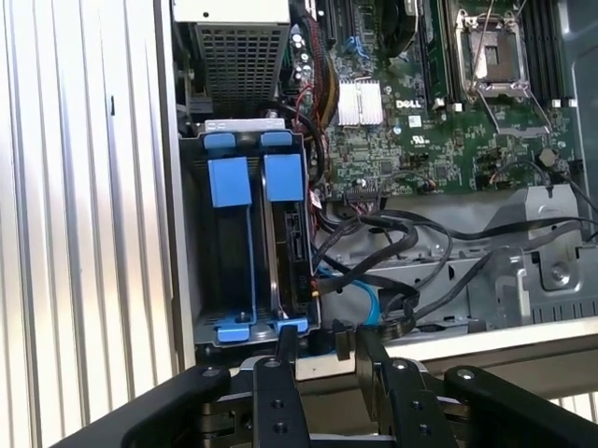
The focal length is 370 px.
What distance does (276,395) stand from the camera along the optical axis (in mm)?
92

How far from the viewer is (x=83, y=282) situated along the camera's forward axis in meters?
0.327

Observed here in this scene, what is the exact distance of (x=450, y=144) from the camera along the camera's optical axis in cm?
37.5

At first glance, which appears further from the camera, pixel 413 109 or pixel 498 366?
pixel 413 109

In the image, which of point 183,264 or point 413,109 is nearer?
point 183,264

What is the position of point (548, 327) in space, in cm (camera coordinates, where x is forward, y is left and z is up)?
(21.5, -14.7, -5.8)

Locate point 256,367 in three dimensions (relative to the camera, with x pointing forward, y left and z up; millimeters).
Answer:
(108, 12, -41)

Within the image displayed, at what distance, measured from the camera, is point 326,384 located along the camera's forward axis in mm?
189

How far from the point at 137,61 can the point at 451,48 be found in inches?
12.24

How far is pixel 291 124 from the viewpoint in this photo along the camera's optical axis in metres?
0.280

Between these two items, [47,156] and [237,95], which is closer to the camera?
[237,95]

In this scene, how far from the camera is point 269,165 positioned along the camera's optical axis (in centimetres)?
20.4

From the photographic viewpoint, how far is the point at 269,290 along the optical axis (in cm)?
21.7

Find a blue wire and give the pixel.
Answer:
(375, 311)

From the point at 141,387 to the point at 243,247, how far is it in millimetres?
154

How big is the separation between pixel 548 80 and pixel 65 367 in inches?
21.72

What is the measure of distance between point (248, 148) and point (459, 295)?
0.622 ft

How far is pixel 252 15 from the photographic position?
0.654 ft

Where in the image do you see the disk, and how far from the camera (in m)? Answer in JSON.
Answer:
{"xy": [291, 245], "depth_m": 0.209}
